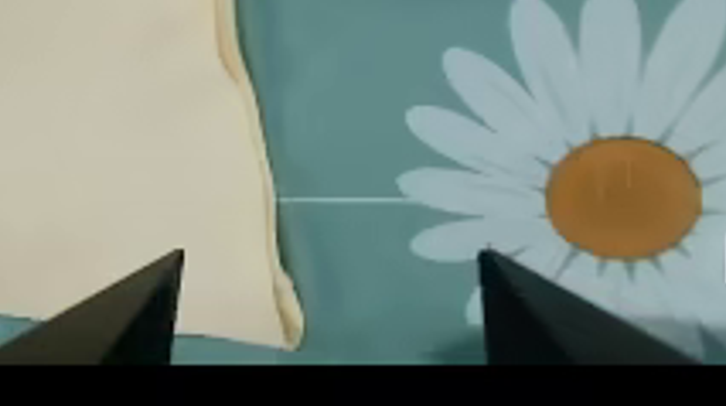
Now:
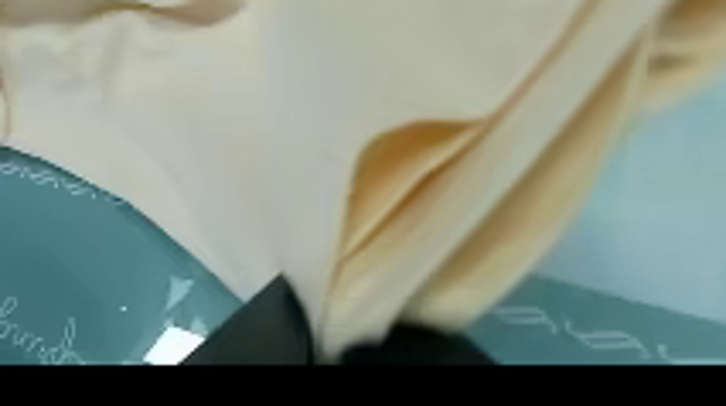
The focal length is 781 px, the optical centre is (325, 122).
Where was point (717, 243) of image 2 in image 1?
out of view
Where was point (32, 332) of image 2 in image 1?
out of view
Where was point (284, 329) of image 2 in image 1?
on the gripper
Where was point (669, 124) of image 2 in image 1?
out of view
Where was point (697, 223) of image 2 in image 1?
out of view
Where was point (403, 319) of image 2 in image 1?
on the gripper
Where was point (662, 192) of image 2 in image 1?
out of view
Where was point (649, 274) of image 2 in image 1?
out of view
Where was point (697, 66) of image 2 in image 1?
out of view
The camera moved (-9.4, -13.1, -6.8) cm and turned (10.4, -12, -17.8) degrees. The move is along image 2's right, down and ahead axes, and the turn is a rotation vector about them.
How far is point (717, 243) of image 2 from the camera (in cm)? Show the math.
Match in image 1: out of view, so can't triangulate
Depth: about 26.3 cm
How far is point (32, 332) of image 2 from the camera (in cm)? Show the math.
Match in image 1: out of view, so can't triangulate
Depth: about 53.7 cm
